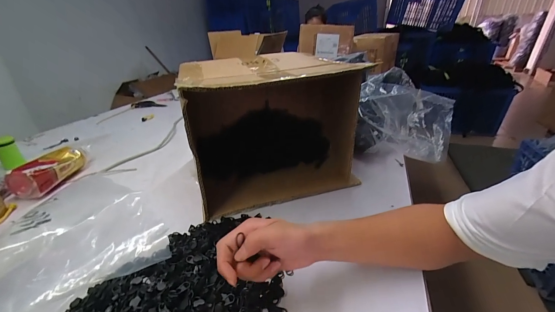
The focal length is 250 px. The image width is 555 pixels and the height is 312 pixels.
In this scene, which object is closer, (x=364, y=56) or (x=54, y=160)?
(x=54, y=160)

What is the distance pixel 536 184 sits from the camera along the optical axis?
0.249m

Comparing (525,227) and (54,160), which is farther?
(54,160)

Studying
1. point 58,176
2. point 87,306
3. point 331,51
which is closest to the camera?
point 87,306

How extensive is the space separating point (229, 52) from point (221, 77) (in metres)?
0.963

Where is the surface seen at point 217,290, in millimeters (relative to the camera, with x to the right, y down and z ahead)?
(-77, 172, 313)

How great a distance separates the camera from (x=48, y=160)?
22.34 inches

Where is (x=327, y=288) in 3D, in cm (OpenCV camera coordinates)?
(6.8, 17.9, 33.2)

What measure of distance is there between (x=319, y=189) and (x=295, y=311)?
0.248 meters

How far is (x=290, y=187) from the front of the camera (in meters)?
0.528

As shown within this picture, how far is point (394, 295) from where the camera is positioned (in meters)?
0.320

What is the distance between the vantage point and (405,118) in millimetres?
713

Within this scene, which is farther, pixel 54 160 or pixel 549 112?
pixel 549 112

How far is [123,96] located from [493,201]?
2.744m

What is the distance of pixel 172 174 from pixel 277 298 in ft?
1.396

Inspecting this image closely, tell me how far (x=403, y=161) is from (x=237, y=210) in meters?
0.428

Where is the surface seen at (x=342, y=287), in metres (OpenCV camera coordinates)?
(0.088, 0.179, 0.332)

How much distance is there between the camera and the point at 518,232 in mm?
260

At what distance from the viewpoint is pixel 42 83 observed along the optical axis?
1685mm

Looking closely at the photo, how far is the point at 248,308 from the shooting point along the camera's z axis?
304 mm

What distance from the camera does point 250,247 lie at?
263mm

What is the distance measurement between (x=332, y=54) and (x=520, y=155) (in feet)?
3.733

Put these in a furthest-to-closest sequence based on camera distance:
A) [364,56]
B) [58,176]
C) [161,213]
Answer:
1. [364,56]
2. [58,176]
3. [161,213]
